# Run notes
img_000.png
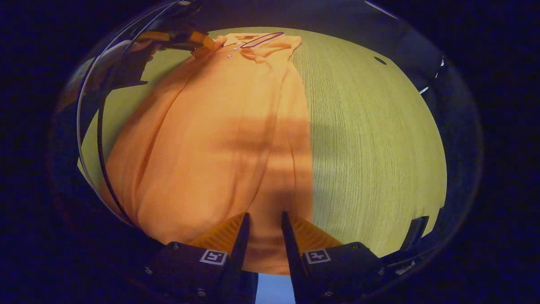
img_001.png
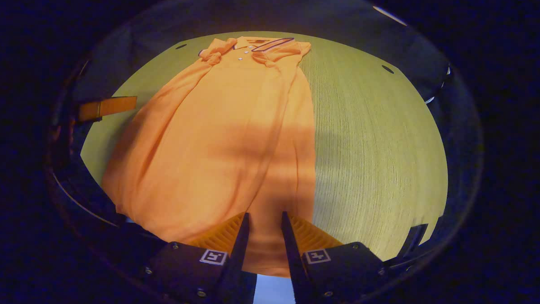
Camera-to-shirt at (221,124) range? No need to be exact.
18 cm.
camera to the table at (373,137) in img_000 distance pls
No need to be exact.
17 cm.
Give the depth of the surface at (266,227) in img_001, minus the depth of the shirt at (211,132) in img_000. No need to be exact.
-3 cm.
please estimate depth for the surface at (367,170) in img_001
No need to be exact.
16 cm.
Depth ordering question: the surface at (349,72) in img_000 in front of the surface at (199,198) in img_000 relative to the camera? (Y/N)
N.
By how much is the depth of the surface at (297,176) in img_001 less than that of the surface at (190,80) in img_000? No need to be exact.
5 cm.
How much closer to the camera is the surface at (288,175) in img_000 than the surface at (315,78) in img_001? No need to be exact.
7 cm.
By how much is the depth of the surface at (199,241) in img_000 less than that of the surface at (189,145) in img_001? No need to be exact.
9 cm.
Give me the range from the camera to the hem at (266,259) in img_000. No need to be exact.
12 cm.
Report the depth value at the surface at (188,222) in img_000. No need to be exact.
13 cm.
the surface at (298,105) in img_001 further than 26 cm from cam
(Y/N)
N.
